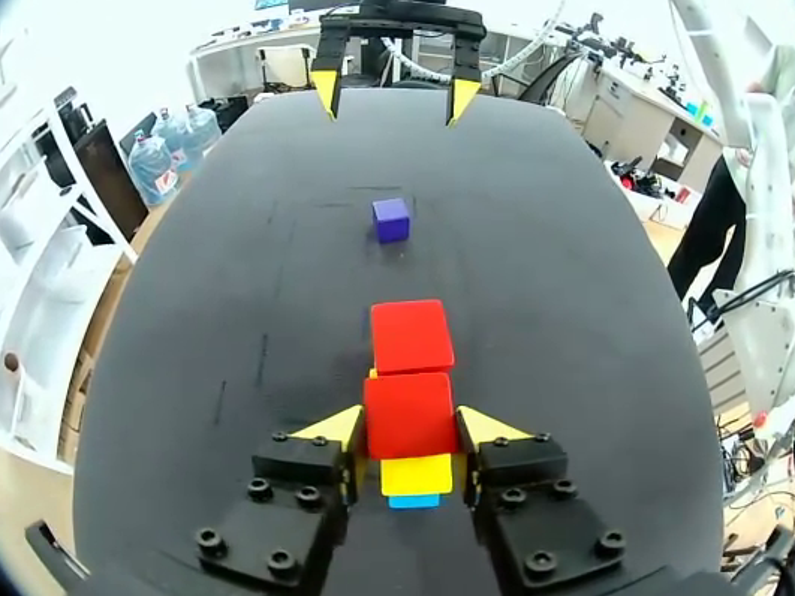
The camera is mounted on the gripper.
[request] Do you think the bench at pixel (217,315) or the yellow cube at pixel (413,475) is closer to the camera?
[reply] yellow cube
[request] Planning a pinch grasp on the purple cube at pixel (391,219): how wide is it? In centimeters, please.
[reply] 3.4
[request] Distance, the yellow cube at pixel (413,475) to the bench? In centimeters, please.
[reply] 23.3
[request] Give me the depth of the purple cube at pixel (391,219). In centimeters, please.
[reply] 29.0
